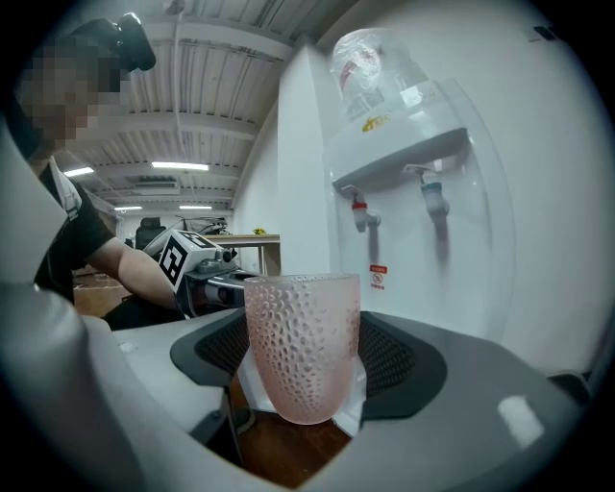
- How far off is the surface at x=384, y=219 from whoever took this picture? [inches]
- ~10 inches
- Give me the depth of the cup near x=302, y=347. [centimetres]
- ~6 centimetres
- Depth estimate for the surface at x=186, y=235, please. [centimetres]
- ~17 centimetres
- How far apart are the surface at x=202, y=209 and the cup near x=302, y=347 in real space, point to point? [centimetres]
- ~656 centimetres
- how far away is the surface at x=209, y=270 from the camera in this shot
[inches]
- ~7 inches
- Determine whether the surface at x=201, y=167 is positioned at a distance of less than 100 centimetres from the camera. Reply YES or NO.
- NO
